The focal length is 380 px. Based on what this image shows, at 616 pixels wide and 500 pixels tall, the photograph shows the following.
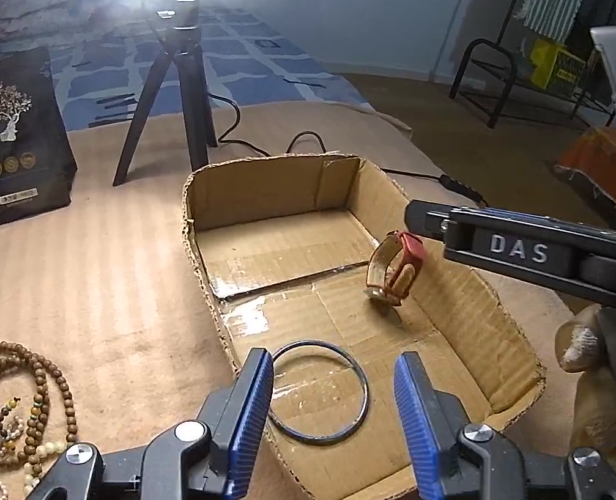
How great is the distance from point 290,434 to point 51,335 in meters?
0.19

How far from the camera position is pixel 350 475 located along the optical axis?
194 millimetres

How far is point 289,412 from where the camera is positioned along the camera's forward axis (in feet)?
0.72

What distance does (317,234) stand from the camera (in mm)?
341

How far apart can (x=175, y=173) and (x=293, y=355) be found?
0.816 feet

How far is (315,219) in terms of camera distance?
1.176 feet

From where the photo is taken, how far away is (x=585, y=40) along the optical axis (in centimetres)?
150.7

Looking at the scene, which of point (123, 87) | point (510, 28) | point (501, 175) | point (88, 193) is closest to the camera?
point (88, 193)

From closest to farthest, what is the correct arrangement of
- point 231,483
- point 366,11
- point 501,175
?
1. point 231,483
2. point 501,175
3. point 366,11

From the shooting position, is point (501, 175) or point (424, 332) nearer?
point (424, 332)

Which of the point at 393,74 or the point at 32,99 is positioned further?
the point at 393,74

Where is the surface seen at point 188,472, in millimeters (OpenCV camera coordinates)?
(-25, 44, 64)

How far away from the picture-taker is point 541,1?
1267mm

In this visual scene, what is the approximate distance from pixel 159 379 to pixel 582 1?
2385mm

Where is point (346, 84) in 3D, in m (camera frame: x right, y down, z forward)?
(0.073, -0.333, 0.702)

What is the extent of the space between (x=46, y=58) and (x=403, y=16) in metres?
1.85

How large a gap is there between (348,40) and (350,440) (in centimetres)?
184.6

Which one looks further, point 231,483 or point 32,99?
point 32,99

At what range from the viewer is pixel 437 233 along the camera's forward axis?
17.6 centimetres

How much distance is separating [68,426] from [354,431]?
0.605ft

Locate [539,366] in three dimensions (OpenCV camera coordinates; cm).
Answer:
(14.7, 7.4, 20.0)

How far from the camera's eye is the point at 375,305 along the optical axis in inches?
11.62

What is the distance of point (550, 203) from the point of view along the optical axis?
1.19m
